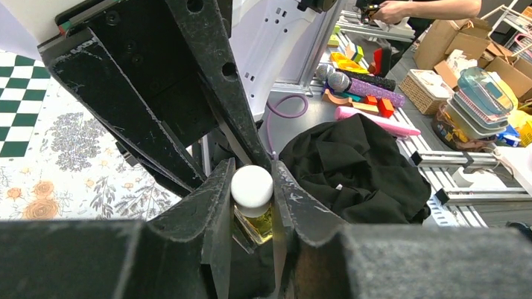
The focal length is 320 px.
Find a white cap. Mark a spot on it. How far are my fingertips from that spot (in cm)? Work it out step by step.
Where the fingertips would meet: at (252, 168), depth ≈ 14.9 cm
White cap: at (252, 180), depth ≈ 11.6 cm
Forward = object depth − fingertip depth = 11.6 − 14.9 = -3.3 cm
Right of the fingertips ≈ 0.0 cm
Down from the fingertips ≈ 0.0 cm
Distance = √(forward² + right² + down²) = √((-3.3)² + 0.0² + 0.0²) = 3.3 cm
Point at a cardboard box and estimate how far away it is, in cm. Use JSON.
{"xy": [451, 35], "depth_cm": 273.0}
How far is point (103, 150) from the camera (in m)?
0.59
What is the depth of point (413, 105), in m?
2.66
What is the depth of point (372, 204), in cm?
54.7
